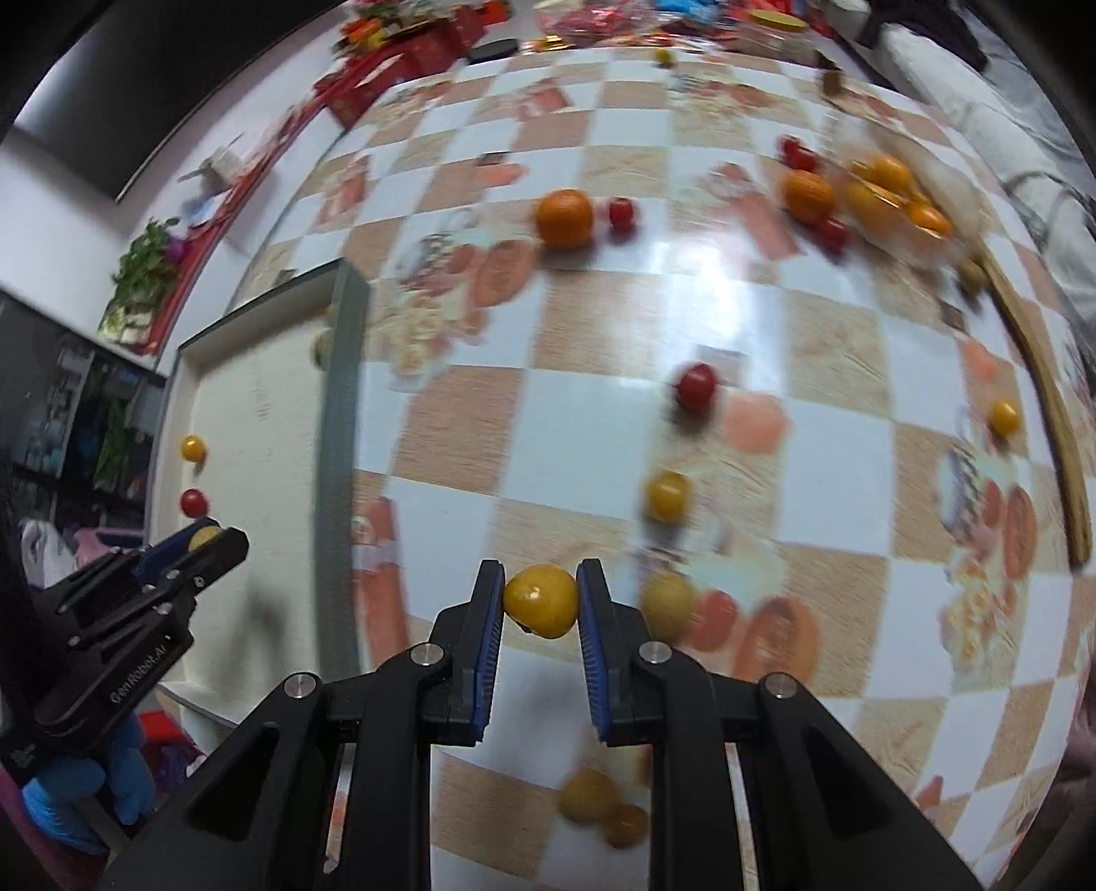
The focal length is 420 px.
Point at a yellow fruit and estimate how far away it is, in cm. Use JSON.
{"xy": [540, 602], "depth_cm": 10.4}
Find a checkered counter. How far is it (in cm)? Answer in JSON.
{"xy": [581, 425], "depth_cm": 19.3}
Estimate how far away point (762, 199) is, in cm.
19.7
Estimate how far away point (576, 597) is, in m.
0.108
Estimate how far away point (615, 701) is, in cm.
6.5
